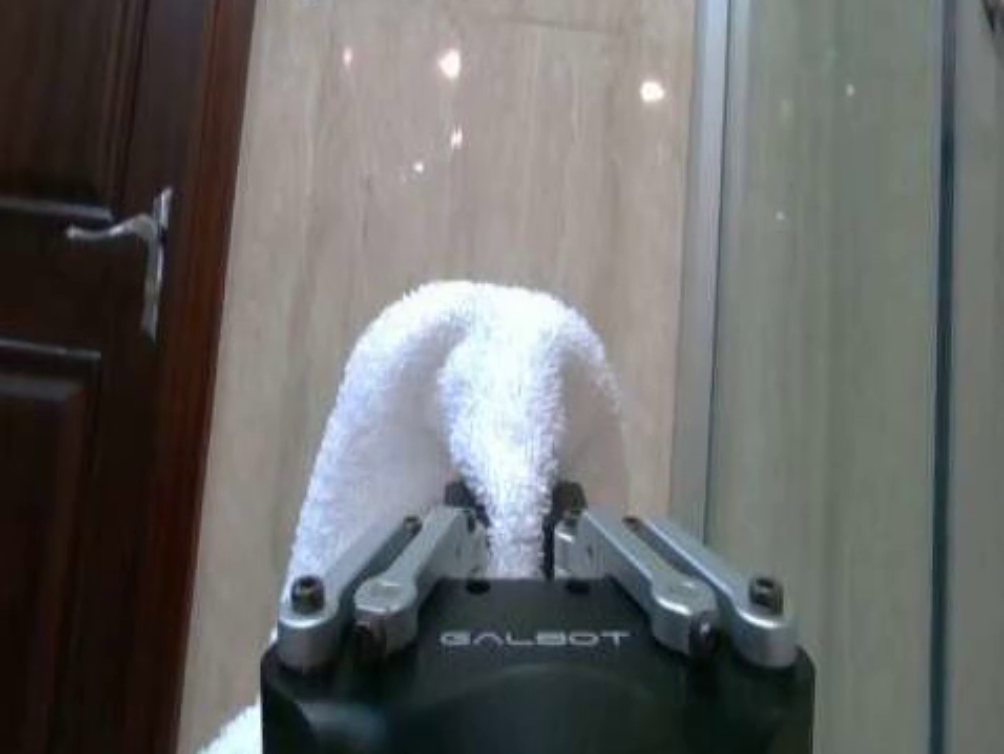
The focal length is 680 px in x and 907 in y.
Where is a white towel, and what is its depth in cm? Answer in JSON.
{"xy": [477, 383], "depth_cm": 20.2}
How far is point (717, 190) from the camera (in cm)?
73.4
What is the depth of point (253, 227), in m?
0.76
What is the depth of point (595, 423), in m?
0.21
